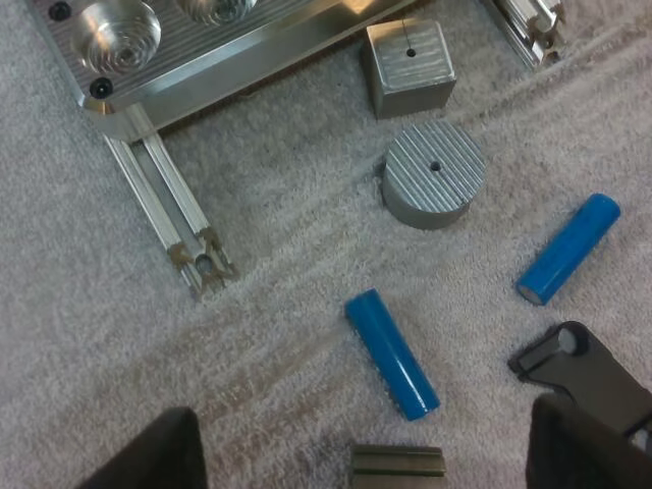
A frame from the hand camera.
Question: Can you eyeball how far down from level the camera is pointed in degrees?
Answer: 75 degrees

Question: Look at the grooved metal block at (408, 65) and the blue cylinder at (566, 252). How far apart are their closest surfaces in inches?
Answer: 4 in

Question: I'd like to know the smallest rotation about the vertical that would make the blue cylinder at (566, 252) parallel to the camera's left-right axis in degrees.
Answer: 48 degrees

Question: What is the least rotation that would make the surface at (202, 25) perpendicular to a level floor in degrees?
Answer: 83 degrees

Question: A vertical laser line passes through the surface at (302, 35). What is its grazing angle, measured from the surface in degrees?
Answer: 3 degrees

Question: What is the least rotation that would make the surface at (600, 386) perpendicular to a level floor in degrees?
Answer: 87 degrees

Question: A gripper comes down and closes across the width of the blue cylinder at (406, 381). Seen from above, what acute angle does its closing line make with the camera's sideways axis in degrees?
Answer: 30 degrees

